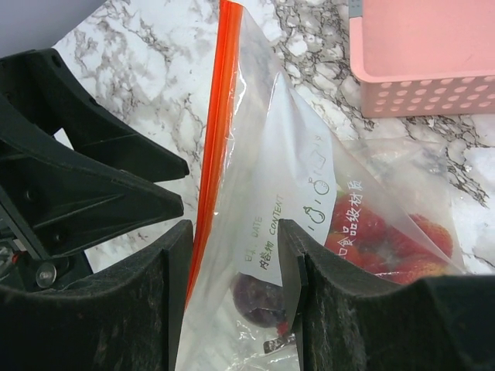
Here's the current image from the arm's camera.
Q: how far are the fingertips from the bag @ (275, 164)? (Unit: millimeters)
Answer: approximately 45 mm
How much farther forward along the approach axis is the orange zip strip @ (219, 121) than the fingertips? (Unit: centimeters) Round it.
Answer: approximately 4 cm
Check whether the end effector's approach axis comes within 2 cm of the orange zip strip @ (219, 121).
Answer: no
